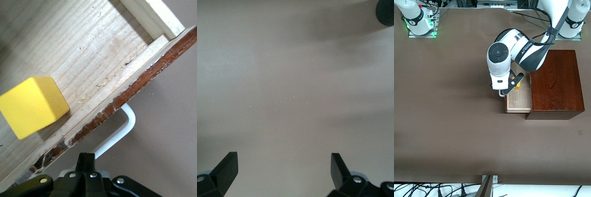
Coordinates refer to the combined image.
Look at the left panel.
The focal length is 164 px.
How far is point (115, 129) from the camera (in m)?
0.328
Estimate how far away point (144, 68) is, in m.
0.133
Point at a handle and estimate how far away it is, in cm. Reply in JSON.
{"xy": [123, 128], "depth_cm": 21.8}
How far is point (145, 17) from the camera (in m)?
0.151
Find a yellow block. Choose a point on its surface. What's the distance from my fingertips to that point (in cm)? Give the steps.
Where the fingertips would meet: pixel (86, 165), depth ≈ 16.4 cm
Yellow block: pixel (32, 106), depth ≈ 16.2 cm
Ahead = object depth - fingertip depth = 16.2 - 16.4 = -0.2 cm
Right of the fingertips ≈ -5.4 cm
Down from the fingertips ≈ -5.9 cm
Distance = √(ahead² + right² + down²) = √((-0.2)² + (-5.4)² + (-5.9)²) = 8.0 cm
